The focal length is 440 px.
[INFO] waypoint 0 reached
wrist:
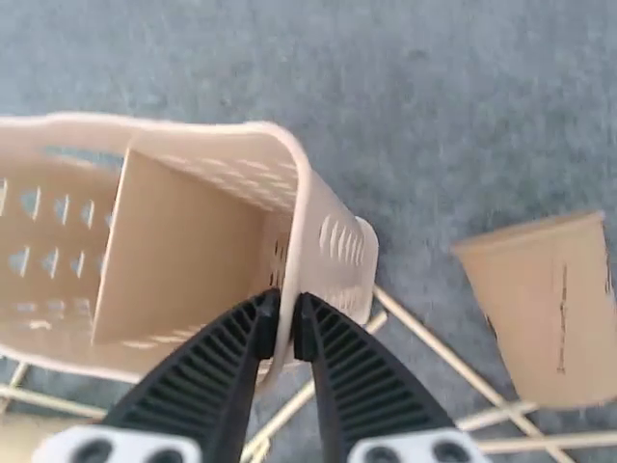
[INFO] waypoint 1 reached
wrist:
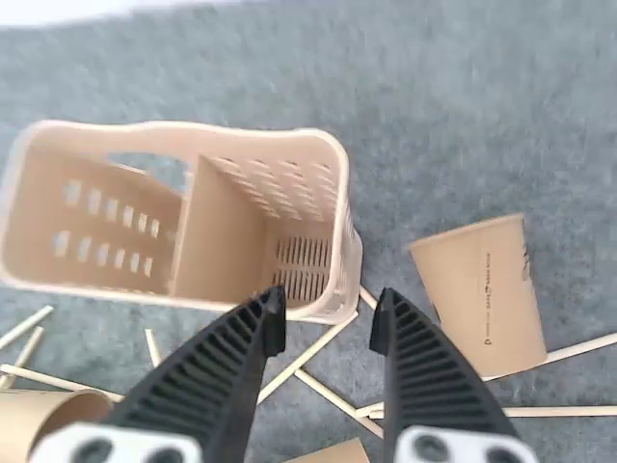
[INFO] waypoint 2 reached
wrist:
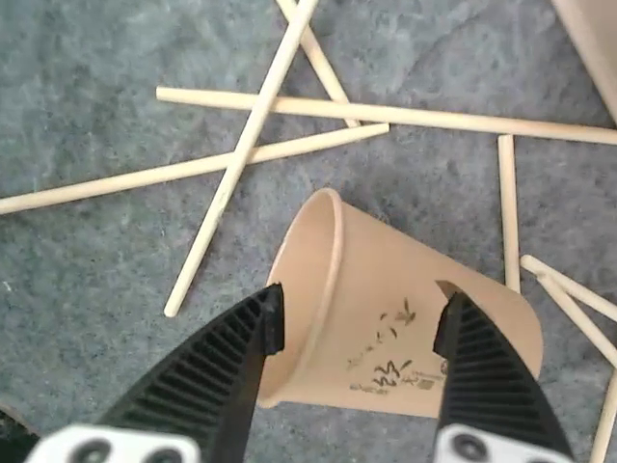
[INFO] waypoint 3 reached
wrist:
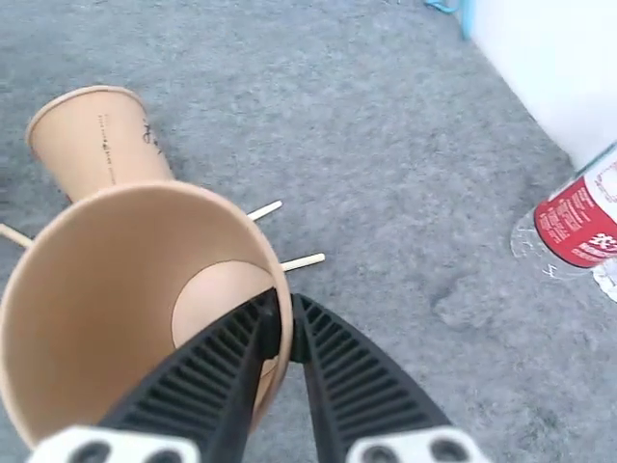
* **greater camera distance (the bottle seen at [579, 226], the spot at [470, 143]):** the spot at [470, 143]
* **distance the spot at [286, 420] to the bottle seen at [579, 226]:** 22.2cm
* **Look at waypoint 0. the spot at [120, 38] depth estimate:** 33.6cm
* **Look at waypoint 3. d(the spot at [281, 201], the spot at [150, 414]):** 24.7cm
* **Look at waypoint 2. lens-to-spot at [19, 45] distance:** 16.9cm
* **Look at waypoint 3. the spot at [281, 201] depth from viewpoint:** 32.3cm
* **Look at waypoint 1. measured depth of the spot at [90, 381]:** 34.6cm
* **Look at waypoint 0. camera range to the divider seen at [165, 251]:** 20.9cm
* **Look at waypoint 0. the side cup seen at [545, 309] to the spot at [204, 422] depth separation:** 12.2cm
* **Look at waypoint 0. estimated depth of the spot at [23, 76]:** 35.2cm
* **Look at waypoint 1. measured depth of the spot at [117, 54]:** 40.0cm
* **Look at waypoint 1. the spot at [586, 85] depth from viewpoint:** 31.8cm
